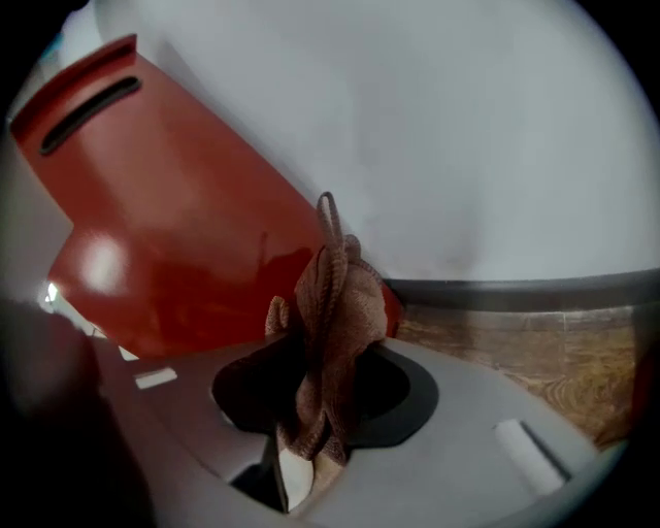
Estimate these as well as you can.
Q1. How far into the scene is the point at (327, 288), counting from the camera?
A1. 3.6 in

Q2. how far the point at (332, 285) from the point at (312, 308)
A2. 0.7 in

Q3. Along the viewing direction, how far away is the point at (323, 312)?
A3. 3.5 in

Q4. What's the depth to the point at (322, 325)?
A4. 3.4 in

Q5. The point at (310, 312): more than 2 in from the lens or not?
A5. Yes

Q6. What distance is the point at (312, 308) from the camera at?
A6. 3.6 in

